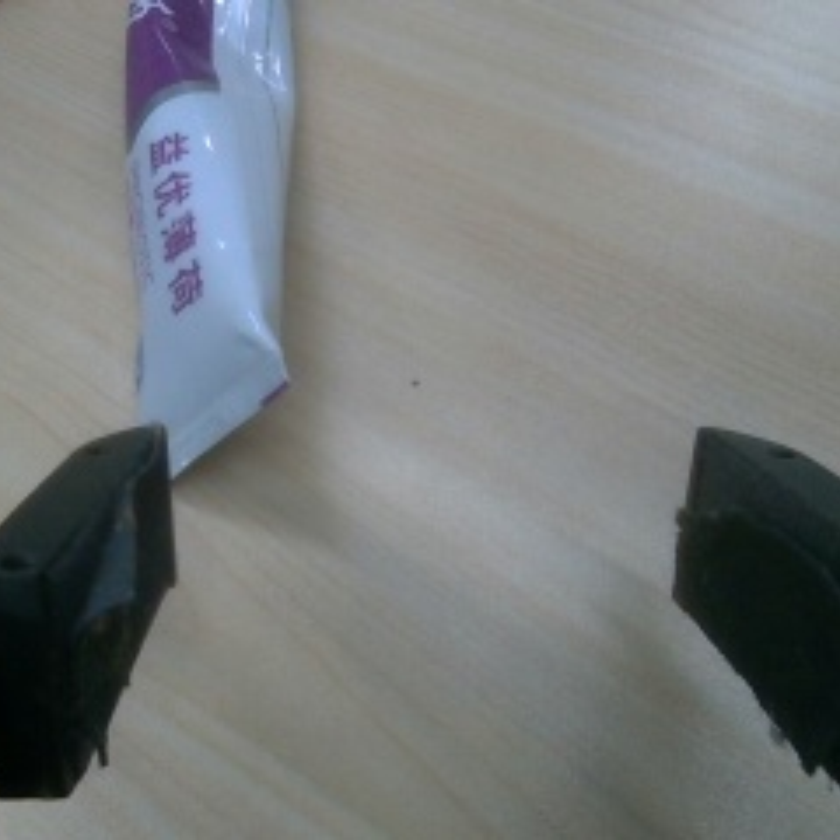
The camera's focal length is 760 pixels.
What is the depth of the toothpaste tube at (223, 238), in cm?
14.0
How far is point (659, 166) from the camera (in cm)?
16.2
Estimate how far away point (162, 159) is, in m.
0.140
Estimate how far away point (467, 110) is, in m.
0.177
